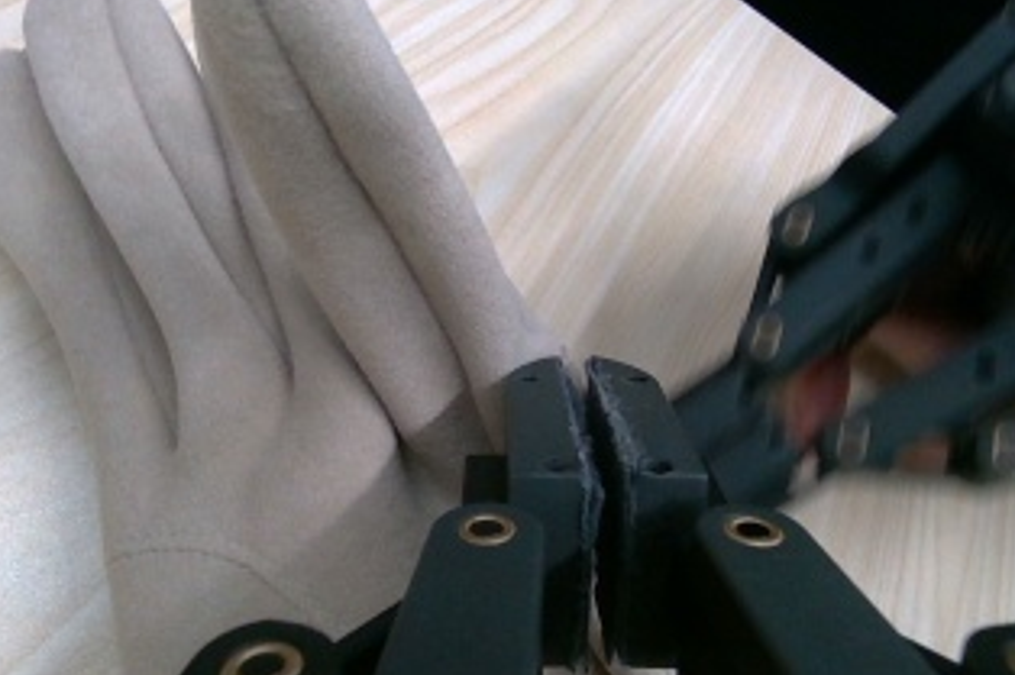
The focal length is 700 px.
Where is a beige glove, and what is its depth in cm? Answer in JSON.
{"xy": [299, 327], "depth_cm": 13.2}
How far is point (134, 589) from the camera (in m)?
0.096
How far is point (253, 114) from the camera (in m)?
0.095
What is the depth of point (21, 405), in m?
0.124
